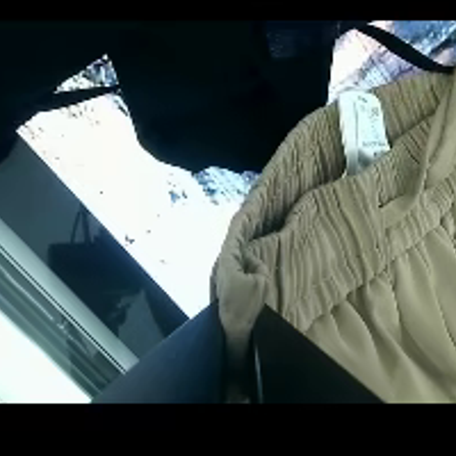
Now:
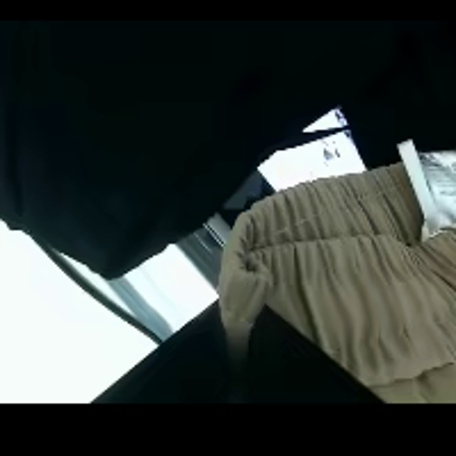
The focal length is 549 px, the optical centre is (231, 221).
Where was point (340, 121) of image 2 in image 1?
[102, 79]
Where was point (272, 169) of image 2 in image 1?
[27, 131]
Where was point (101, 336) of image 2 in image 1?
out of view
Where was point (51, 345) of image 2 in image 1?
out of view
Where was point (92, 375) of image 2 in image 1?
out of view
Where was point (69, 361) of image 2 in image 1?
out of view
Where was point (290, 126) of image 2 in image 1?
[42, 76]
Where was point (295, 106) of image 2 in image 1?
[45, 52]
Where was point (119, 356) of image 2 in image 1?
out of view
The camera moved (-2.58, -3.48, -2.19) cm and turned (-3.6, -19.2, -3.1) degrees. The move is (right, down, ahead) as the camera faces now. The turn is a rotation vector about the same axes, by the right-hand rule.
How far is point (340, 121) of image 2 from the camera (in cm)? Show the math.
Match in image 1: (102, 79)
Lens distortion: small
With the camera's turn undone = (102, 79) rotated by (3.6, 19.2, 3.1) degrees = (297, 43)
Shift in y = 43 - 121 = -78 px
Pixels from centre = 43 - 221 = -178 px
Depth = (focal length * move down - pixels from centre * move ahead) / shift = (549 * (-3.48) - (-178) * (-2.19)) / (-78) = (-1910.52 - 389.82) / (-78) = -2300.34 / (-78) = 29.5 cm
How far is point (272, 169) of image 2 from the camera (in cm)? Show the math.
Match in image 1: (27, 131)
Lens distortion: small
With the camera's turn undone = (27, 131) rotated by (3.6, 19.2, 3.1) degrees = (224, 96)
Shift in y = 96 - 169 = -73 px
Pixels from centre = 96 - 221 = -125 px
Depth = (focal length * move down - pixels from centre * move ahead) / shift = (549 * (-3.48) - (-125) * (-2.19)) / (-73) = (-1910.52 - 273.75) / (-73) = -2184.27 / (-73) = 29.9 cm
